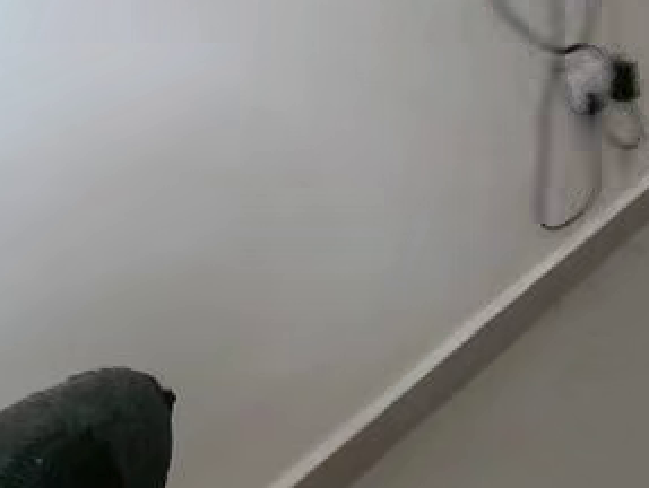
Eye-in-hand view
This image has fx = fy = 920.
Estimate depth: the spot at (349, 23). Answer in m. 1.047 metres
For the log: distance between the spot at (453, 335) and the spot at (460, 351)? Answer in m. 0.026 metres
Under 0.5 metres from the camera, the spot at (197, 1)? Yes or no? No
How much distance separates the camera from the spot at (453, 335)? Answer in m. 1.302 metres
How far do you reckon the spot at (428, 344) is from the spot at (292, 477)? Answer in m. 0.268 metres
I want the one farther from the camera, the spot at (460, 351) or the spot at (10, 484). The spot at (460, 351)
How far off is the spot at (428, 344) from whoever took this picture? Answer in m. 1.274 metres
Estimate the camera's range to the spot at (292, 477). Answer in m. 1.155 metres
